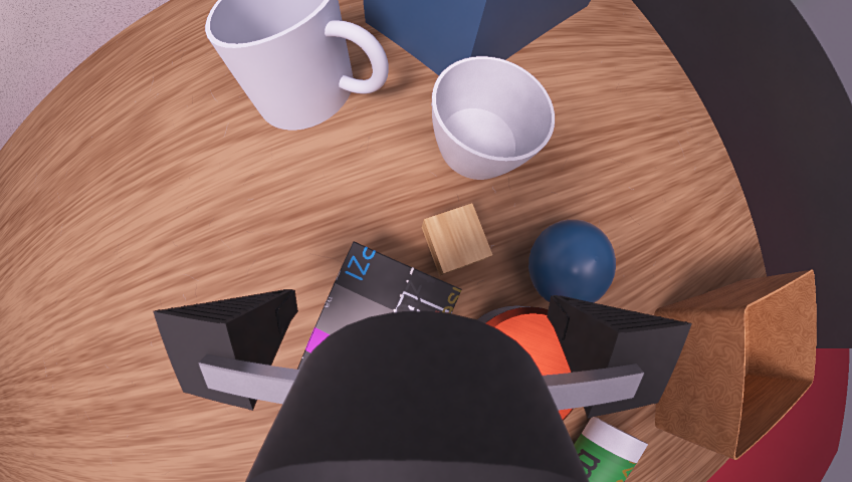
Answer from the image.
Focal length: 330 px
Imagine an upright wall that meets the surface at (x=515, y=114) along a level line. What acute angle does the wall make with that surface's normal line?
~78°

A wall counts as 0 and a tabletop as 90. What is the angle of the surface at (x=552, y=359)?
~90°

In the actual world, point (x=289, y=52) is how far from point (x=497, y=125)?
~15.3 cm

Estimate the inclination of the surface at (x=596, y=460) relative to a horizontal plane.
~51°

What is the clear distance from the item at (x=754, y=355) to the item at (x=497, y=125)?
~16.2 cm

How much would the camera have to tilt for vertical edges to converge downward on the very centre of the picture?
~11°

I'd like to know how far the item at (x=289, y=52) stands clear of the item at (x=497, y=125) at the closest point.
~3.1 cm

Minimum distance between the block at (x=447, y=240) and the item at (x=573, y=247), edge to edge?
~2.4 cm

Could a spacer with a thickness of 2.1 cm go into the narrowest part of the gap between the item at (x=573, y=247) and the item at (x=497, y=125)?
Yes

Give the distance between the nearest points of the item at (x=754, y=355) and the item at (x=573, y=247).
~7.8 cm

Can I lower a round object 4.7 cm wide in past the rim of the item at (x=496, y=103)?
Yes

